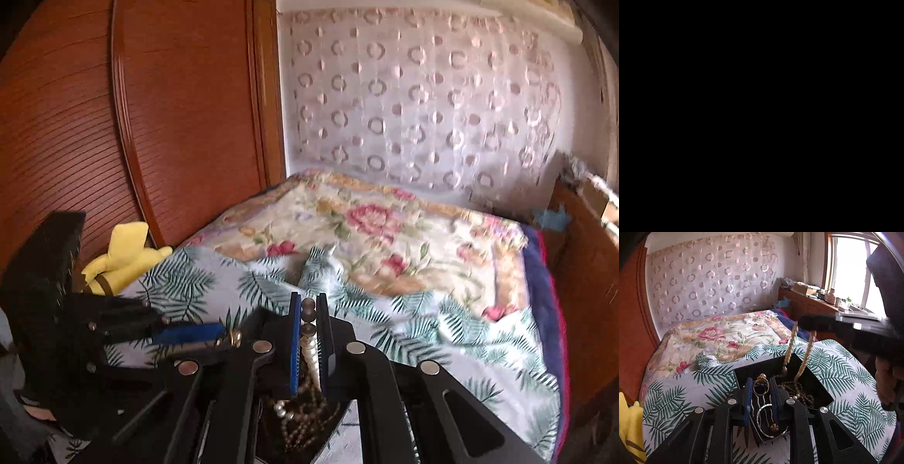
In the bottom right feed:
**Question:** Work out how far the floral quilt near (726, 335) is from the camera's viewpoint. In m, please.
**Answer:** Roughly 0.887 meters from the viewpoint.

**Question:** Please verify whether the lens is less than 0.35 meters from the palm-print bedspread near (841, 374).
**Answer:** Yes.

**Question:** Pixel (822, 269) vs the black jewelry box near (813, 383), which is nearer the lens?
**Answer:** the black jewelry box near (813, 383)

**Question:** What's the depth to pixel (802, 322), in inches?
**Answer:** Around 4.5 inches.

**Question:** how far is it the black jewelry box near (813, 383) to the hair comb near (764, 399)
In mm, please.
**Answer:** It comes to 93 millimeters.

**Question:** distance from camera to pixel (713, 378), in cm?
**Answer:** Somewhere near 22.7 centimeters.

